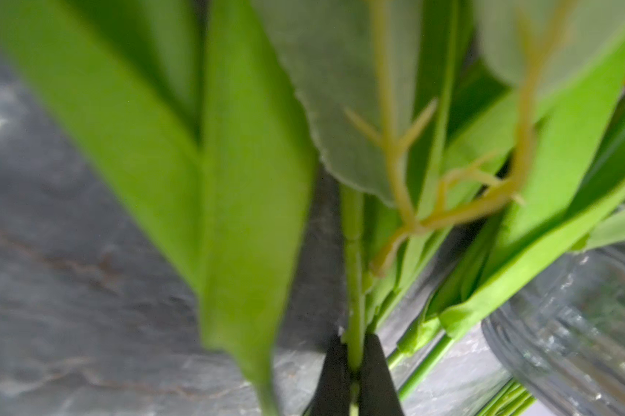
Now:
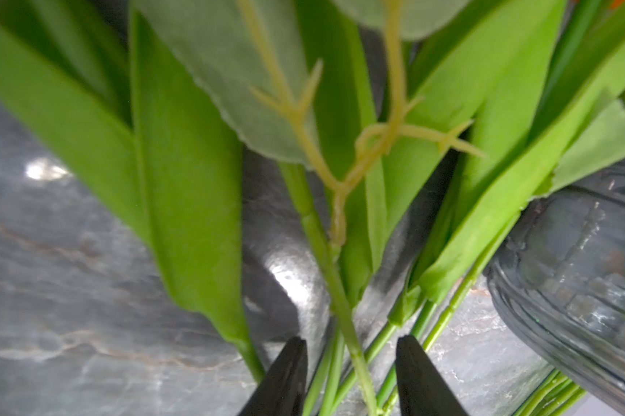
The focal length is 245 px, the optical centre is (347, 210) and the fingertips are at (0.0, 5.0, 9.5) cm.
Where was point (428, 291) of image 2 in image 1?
[448, 327]
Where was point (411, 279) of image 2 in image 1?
[429, 311]
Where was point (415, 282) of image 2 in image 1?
[434, 314]
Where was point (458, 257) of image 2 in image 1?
[486, 300]
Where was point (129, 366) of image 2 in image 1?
[121, 397]
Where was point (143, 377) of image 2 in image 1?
[135, 409]
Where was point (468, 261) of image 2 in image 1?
[494, 305]
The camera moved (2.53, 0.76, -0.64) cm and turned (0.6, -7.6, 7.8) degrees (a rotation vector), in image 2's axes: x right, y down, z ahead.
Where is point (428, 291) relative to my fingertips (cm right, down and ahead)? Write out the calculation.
In image 1: (448, 327)
Lens distortion: small
Without the rotation = (448, 327) rotated by (-0.6, 7.6, -7.8) degrees = (506, 320)
Disparity in x = 506 − 428 = 78 px
Pixels from centre = 506 − 347 = 159 px
Depth = (focal length × move right − pixels from centre × move ahead) / disparity = (245 × 2.53 − 159 × (-0.64)) / 78 = (619.85 − (-101.76)) / 78 = 721.61 / 78 = 9.3 cm
Right of the camera ≈ 3.1 cm
Down from the camera ≈ 2.9 cm
Offset = (right, down, depth) − fingertips = (3.1, 2.9, 9.3) − (0.0, 5.0, 9.5) = (3.1, -2.1, -0.2) cm
Is that point where the fingertips would close? no
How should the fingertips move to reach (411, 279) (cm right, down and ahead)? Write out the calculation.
In image 1: (429, 311)
Lens distortion: small
Without the rotation = (429, 311) rotated by (-0.6, 7.6, -7.8) degrees = (482, 305)
Disparity in x = 482 − 411 = 71 px
Pixels from centre = 482 − 347 = 135 px
Depth = (focal length × move right − pixels from centre × move ahead) / disparity = (245 × 2.53 − 135 × (-0.64)) / 71 = (619.85 − (-86.4)) / 71 = 706.25 / 71 = 9.9 cm
Right of the camera ≈ 2.6 cm
Down from the camera ≈ 2.6 cm
Offset = (right, down, depth) − fingertips = (2.6, 2.6, 9.9) − (0.0, 5.0, 9.5) = (2.6, -2.4, 0.4) cm
Is that point where the fingertips would close? no
